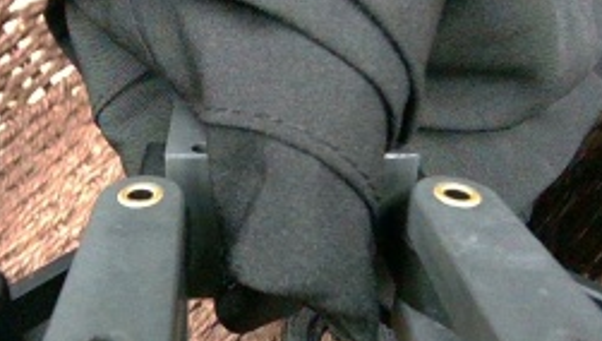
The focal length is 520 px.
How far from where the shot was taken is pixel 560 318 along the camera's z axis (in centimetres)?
6.0

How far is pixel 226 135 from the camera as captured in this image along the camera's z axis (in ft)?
0.271

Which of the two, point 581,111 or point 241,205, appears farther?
point 581,111

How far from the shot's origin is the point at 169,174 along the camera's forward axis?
3.40 inches

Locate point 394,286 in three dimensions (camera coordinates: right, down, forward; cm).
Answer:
(1.5, 1.9, 9.1)

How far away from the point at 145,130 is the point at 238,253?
5.7 centimetres

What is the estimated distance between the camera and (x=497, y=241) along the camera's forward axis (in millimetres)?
74

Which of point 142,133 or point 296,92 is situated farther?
point 142,133

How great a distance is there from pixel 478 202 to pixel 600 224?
179mm

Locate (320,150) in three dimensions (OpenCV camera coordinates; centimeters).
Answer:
(0.3, -0.3, 8.0)

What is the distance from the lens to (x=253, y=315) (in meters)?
0.097

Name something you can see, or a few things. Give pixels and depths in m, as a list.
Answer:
- black garment [291, 68]: 0.081 m

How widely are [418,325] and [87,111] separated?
0.232m

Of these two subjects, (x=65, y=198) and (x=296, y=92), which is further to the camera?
(x=65, y=198)

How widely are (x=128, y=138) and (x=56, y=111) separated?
168mm

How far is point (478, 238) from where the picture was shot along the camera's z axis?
7.4cm

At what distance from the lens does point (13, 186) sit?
252mm

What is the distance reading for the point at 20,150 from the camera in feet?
0.855
